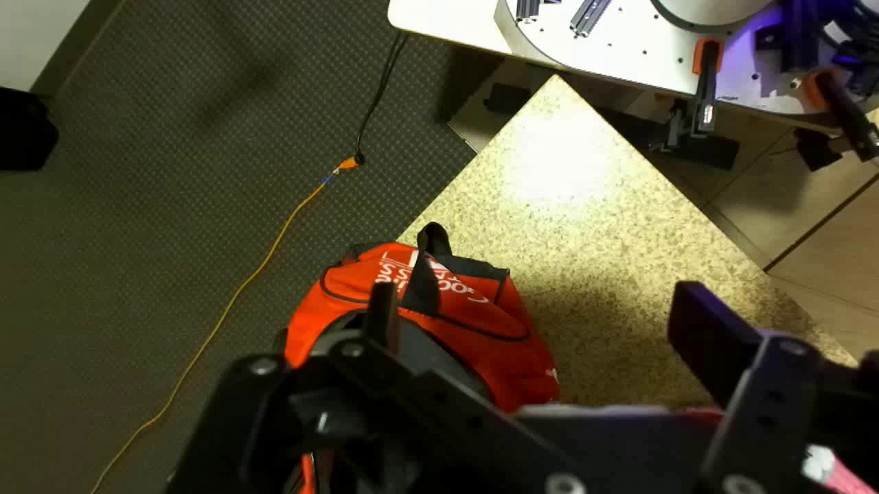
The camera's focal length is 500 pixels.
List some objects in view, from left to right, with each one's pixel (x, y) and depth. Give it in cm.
- black plastic object: [27, 138], 174.2 cm
- red backpack: [472, 310], 50.3 cm
- black plastic object: [506, 99], 150.4 cm
- black plastic object: [813, 146], 61.1 cm

